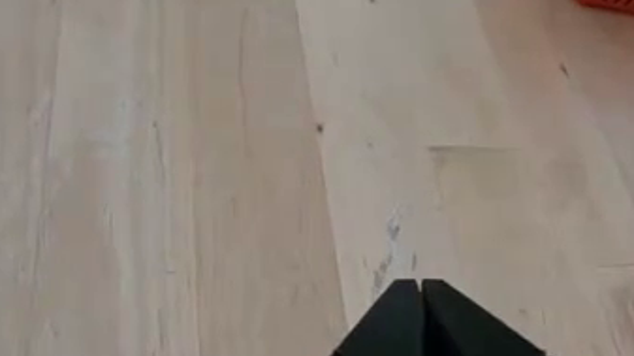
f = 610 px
1. How far back from the lens is the point at [345, 130]?
1: 0.243 m
2: 0.421 m
3: 0.141 m
1
2. Is the point at [365, 255] more remote from the camera than the point at [96, 307]?
1: No
2: Yes
2
3. Which is more close to camera, the point at [264, 341] or the point at [204, 149]?
1: the point at [204, 149]
2: the point at [264, 341]
2
4. So which is further, the point at [12, 210] or the point at [283, 61]?
1: the point at [12, 210]
2: the point at [283, 61]
2
5. Between the point at [264, 341] and the point at [96, 307], how far is it?
1: 0.026 m
2: 0.051 m
2
